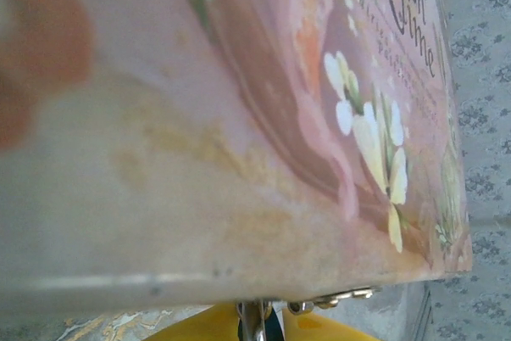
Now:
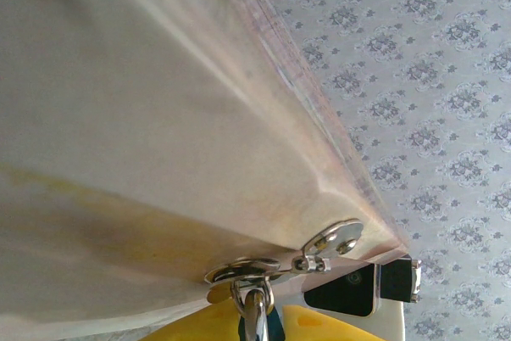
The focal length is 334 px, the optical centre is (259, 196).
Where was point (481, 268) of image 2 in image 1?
out of view
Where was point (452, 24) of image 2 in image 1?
out of view
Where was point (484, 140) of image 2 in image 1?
out of view
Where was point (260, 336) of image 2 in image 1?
moved
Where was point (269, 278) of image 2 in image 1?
moved
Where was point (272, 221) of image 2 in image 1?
moved
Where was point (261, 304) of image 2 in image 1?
moved
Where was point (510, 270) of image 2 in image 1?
out of view
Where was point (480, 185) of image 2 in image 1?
out of view
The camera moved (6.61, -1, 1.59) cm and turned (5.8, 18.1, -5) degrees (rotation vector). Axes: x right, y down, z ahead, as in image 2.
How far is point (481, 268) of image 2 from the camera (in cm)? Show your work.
Same point in image 1: out of view, so can't triangulate
Depth ≈ 57.9 cm
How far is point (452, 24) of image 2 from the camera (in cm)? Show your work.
Same point in image 1: out of view, so can't triangulate
Depth ≈ 56.3 cm
